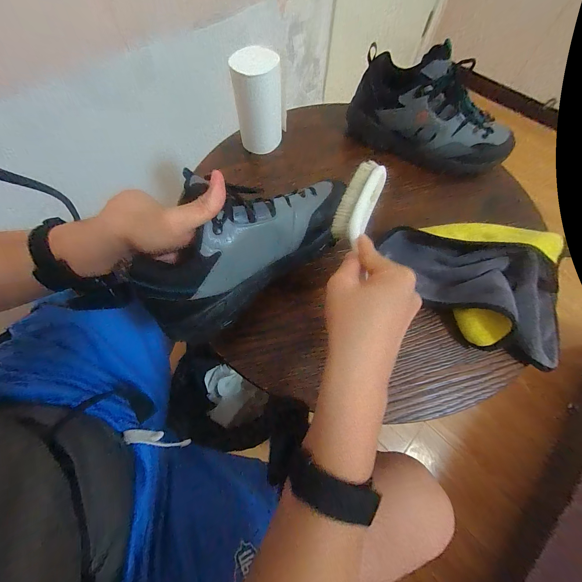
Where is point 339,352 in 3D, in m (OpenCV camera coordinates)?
(0.037, 0.047, 0.200)

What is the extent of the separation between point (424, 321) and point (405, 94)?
0.348 meters

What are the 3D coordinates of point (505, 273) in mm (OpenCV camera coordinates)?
(285, -23, 344)

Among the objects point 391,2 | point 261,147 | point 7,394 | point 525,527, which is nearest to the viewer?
point 7,394

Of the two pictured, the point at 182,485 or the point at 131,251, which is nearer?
the point at 131,251

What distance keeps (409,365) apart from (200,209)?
29.8 cm

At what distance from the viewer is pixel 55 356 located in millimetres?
380

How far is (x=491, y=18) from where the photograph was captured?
1.336m

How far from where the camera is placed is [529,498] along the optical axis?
2.325 ft

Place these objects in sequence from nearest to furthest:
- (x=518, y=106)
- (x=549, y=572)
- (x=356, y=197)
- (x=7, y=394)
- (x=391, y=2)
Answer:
(x=356, y=197)
(x=7, y=394)
(x=549, y=572)
(x=391, y=2)
(x=518, y=106)

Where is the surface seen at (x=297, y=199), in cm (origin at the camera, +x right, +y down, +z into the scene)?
(0.7, -10.2, 29.0)

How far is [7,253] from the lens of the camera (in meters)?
0.273

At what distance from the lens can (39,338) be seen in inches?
15.16

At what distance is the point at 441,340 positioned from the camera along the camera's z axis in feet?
1.105

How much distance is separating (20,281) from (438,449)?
101.3cm

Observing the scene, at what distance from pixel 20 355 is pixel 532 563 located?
3.590 feet

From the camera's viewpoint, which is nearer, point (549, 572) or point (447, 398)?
point (447, 398)

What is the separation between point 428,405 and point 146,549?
36.1 cm

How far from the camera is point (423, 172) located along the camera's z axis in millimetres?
462

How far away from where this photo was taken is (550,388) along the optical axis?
2.977ft

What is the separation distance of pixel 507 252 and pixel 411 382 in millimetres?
219

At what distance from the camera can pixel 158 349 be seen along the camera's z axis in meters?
0.538

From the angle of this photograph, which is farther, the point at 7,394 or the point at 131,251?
the point at 7,394
